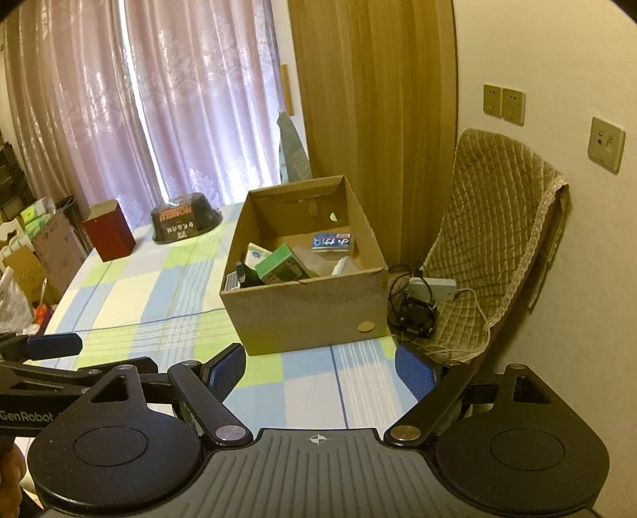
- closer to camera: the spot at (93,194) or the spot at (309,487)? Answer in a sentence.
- Looking at the spot at (93,194) and the spot at (309,487), the camera sits closer to the spot at (309,487).
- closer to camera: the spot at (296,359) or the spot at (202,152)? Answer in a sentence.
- Looking at the spot at (296,359) and the spot at (202,152), the camera sits closer to the spot at (296,359).
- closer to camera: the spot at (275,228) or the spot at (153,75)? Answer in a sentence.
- Looking at the spot at (275,228) and the spot at (153,75), the camera sits closer to the spot at (275,228).
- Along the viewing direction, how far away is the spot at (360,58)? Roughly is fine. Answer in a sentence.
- From the viewpoint of this photo, the spot at (360,58) is 66 centimetres away.
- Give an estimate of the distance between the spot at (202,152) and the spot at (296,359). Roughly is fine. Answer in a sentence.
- The distance separating the spot at (202,152) and the spot at (296,359) is roughly 151 centimetres.
